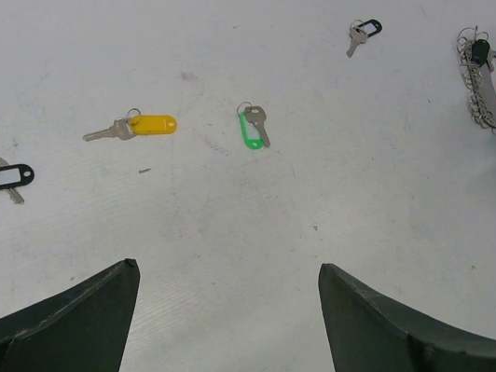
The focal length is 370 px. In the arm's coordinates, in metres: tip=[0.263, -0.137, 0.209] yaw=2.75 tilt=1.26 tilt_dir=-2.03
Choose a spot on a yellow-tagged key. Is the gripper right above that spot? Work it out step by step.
Yellow-tagged key: at (144, 125)
Where the gripper would land: (188, 324)
Error right in the picture ≈ -0.059 m
Error up in the picture ≈ 0.201 m
Picture right, in the arm's axes = (cos(yaw), sin(yaw)) = (cos(2.75), sin(2.75)) = (-0.924, 0.382)
Picture up, in the arm's axes = (-sin(yaw), cos(yaw)) = (-0.382, -0.924)
Move = error right * picture right + error up * picture up = -0.059 * (-0.924, 0.382) + 0.201 * (-0.382, -0.924) = (-0.022, -0.208) m
New position = tip + move = (0.263, -0.137) + (-0.022, -0.208) = (0.241, -0.345) m
Distance to move = sqrt((-0.022)^2 + (-0.208)^2) = 0.209 m
Lined up (within 0.02 m)? 0.209 >= 0.02, so no
